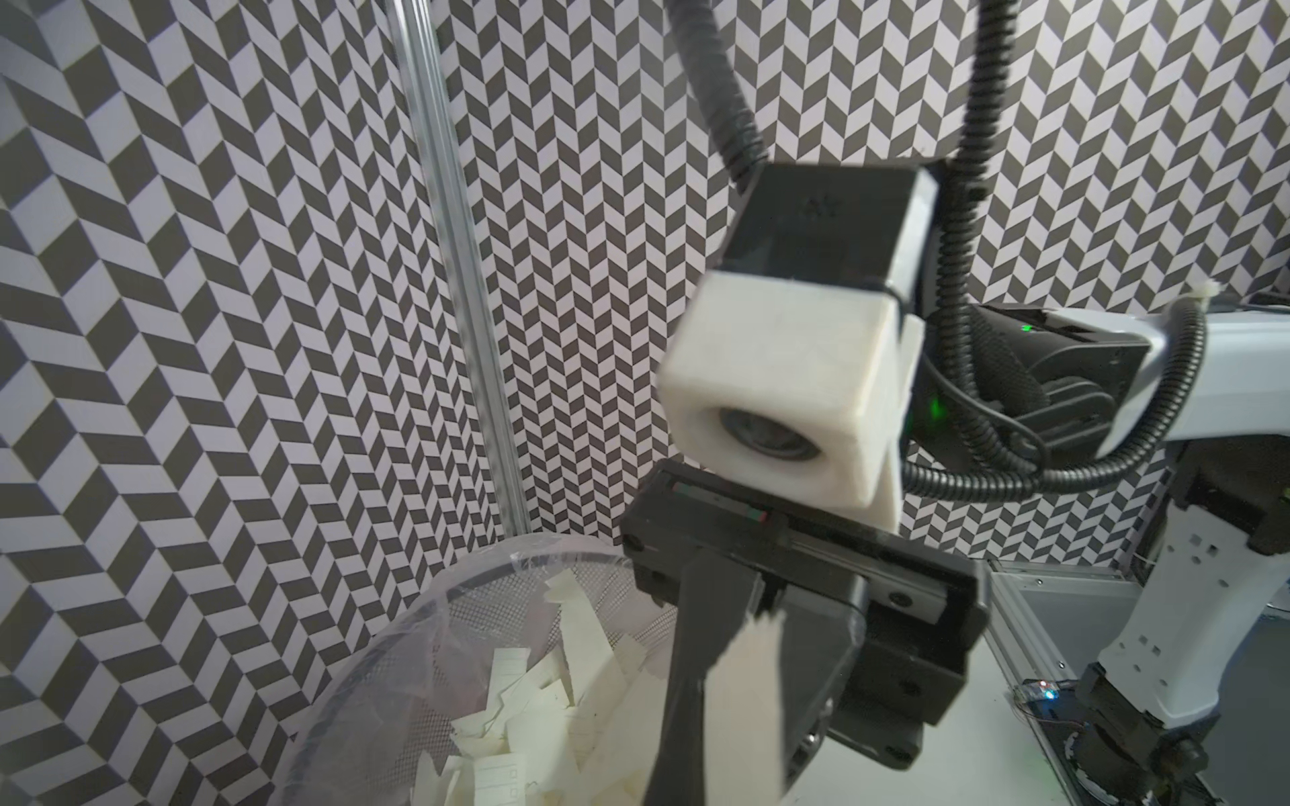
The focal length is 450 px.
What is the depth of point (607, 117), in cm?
49.9
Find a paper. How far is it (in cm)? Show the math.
Pixel: (499, 774)
Opposite edges: (474, 779), (524, 779)
Apparent size = 524 - 474 = 50 px
True size ~ 3.2 cm
Depth = focal length * true size / apparent size = 450 * 3.2 / 50 = 28.8 cm
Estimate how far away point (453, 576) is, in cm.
31.9
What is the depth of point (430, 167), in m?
0.498
